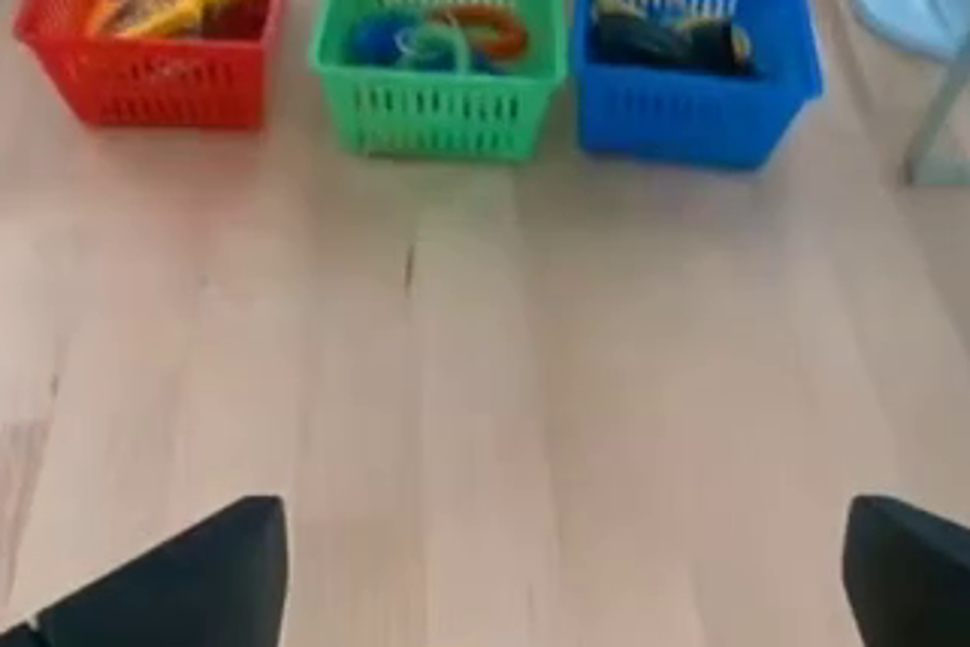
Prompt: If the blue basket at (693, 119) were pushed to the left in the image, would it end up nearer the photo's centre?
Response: Yes.

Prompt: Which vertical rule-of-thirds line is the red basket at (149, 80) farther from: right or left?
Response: Right.

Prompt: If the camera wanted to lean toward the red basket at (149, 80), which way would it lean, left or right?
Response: Left.

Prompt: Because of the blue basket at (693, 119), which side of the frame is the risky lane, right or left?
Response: Right.

